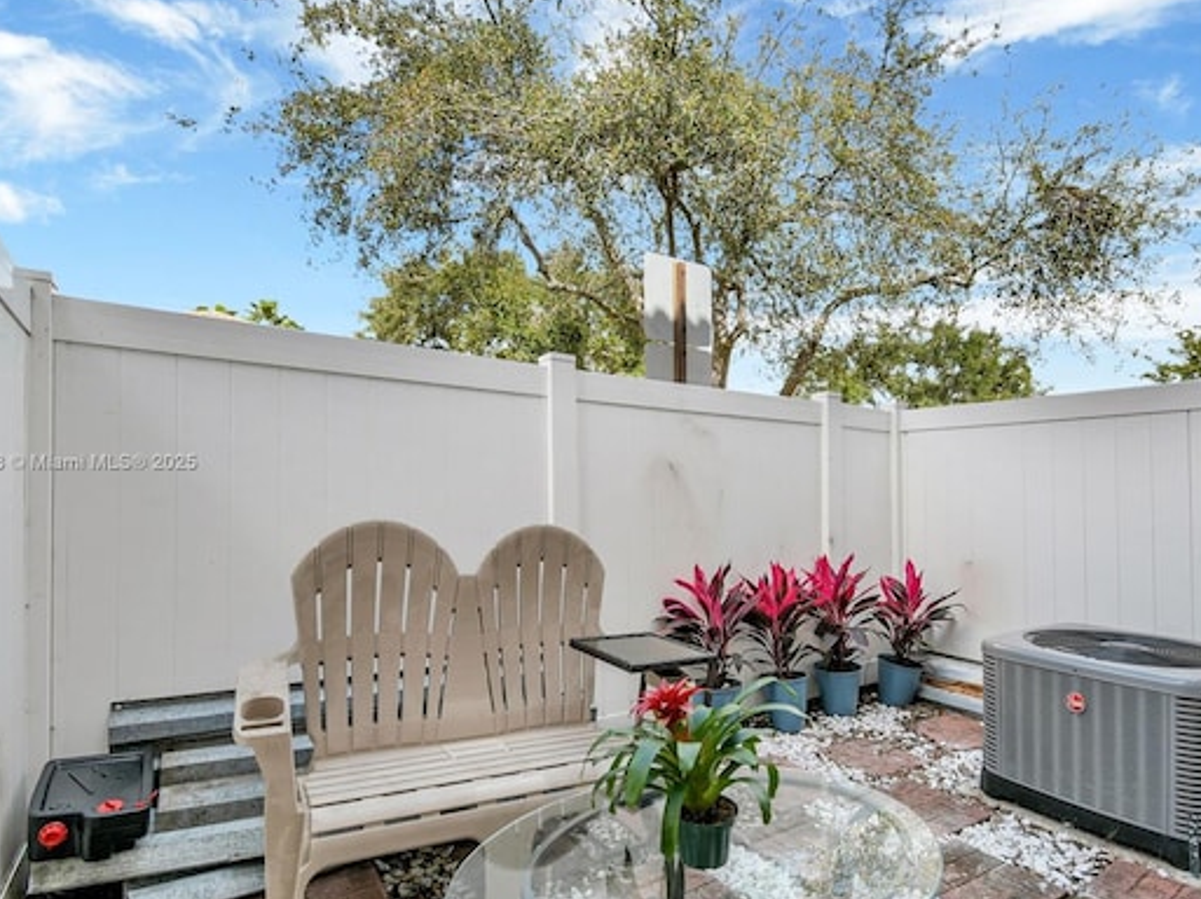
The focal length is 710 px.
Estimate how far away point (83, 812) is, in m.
1.93
